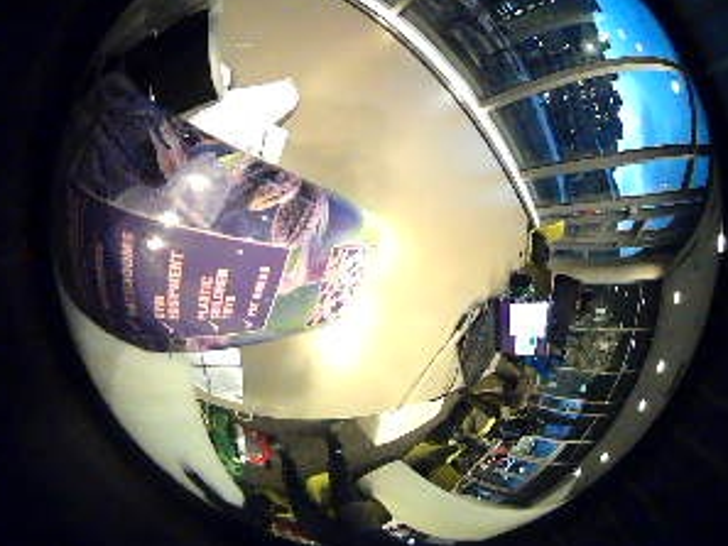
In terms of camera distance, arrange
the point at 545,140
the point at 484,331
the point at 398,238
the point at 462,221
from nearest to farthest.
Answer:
1. the point at 398,238
2. the point at 462,221
3. the point at 484,331
4. the point at 545,140

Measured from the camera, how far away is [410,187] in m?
0.357

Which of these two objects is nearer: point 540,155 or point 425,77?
point 425,77

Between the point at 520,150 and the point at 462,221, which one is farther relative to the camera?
the point at 520,150

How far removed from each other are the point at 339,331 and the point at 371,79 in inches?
20.45

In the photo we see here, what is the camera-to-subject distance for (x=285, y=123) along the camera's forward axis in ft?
0.705

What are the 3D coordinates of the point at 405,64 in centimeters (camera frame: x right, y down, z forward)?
(9.8, -54.0, 27.2)

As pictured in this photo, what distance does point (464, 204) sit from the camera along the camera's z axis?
467mm

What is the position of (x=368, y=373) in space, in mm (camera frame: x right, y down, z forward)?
(6, 215, 383)

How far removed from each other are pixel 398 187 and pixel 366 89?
22.7 cm

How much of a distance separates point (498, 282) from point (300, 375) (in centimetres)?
77.5

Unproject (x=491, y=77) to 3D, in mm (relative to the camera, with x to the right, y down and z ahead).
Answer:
(1287, -1881, 847)

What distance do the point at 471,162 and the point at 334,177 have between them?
491 millimetres

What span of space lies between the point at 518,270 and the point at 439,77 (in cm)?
152.6

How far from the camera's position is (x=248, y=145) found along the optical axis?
179 mm

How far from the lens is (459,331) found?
522mm

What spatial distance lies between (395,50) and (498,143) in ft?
6.245

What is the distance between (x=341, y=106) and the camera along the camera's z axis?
0.245 metres

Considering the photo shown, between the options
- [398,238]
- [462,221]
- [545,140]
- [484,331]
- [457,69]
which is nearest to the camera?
[398,238]

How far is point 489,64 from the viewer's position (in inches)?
28.75

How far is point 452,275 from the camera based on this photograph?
478 millimetres

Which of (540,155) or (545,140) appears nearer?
(545,140)

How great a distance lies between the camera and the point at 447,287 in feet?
1.553
